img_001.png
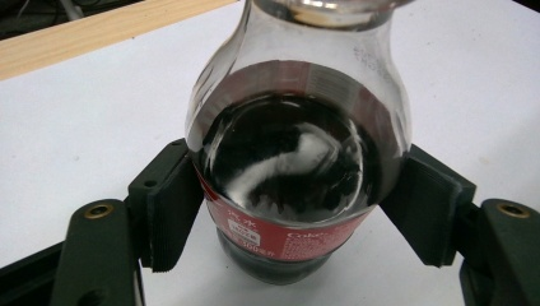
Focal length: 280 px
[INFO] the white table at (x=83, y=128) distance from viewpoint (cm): 19.5
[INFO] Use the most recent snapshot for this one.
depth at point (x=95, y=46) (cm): 27.1
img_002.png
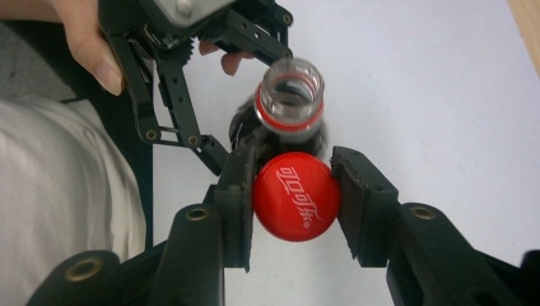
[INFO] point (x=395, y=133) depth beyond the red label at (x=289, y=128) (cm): 20.6
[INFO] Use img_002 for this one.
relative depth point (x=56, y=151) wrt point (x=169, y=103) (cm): 13.2
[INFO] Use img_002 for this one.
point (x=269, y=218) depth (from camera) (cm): 8.8
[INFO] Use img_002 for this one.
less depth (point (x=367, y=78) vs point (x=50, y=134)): point (x=50, y=134)
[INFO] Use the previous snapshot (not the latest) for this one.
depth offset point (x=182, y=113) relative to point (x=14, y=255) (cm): 5.9
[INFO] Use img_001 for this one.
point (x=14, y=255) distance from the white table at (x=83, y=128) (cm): 8.7
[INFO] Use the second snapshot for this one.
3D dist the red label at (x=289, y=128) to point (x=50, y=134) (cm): 28.8
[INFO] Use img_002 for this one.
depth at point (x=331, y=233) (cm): 29.3
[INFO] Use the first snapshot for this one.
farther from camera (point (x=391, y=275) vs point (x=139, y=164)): point (x=139, y=164)
